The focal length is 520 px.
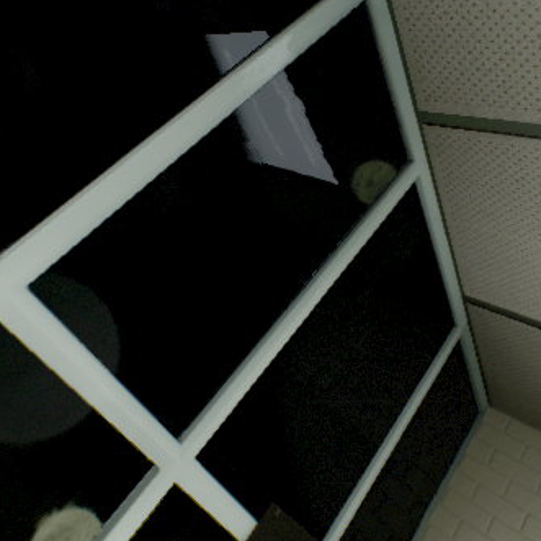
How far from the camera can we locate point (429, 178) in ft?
6.35

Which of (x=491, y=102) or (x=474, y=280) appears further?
(x=474, y=280)

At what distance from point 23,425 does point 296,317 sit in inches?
30.0

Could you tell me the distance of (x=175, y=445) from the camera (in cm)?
143

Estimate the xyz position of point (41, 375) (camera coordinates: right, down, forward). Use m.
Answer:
(-0.46, 0.20, 1.14)

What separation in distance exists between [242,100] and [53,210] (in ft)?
1.62

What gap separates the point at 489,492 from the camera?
2.82m

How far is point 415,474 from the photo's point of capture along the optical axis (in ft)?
8.75

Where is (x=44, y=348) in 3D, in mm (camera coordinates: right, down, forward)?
(-438, 139, 1093)

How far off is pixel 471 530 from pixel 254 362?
1.87 metres

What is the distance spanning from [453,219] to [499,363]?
973 millimetres

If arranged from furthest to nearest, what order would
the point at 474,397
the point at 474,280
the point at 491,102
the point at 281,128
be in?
the point at 474,397, the point at 474,280, the point at 491,102, the point at 281,128

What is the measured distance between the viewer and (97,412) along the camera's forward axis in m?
1.27

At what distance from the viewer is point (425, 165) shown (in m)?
1.89

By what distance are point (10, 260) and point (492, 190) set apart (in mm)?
1491

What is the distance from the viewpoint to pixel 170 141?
112 cm

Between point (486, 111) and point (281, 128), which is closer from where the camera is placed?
point (281, 128)

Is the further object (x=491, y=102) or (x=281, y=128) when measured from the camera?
(x=491, y=102)

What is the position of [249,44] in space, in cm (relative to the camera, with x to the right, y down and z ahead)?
(-5, -56, 121)

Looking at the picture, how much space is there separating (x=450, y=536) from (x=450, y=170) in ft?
6.24

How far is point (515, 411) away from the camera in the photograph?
289 cm

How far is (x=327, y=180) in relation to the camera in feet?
5.16

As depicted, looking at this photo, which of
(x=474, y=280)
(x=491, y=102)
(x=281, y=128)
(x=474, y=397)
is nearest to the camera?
(x=281, y=128)
